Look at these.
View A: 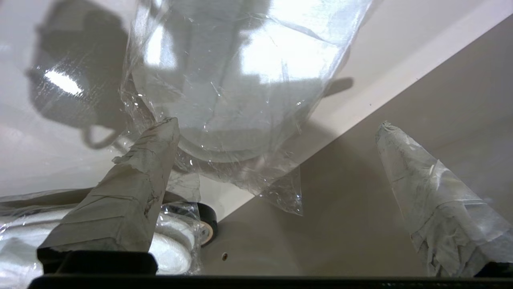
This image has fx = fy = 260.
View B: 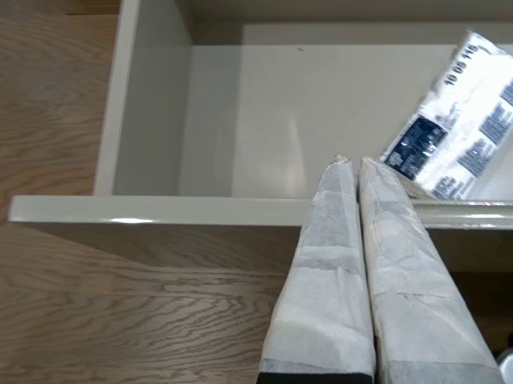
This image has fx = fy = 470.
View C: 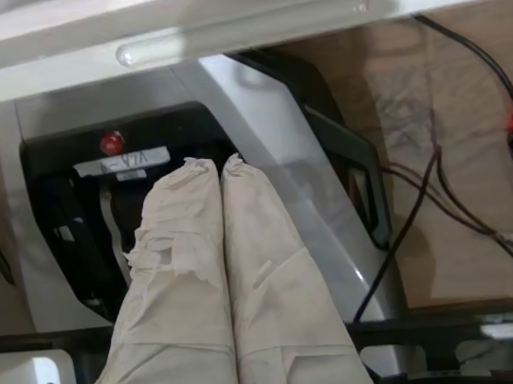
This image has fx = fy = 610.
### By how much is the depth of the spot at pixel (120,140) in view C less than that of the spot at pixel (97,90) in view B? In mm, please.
353mm

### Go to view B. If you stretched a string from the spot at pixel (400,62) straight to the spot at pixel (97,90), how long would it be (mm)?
719mm

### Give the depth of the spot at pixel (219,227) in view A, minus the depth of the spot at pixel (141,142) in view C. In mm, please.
-396mm

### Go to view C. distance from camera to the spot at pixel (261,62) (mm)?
674mm

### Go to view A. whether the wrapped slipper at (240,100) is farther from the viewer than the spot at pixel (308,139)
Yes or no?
No

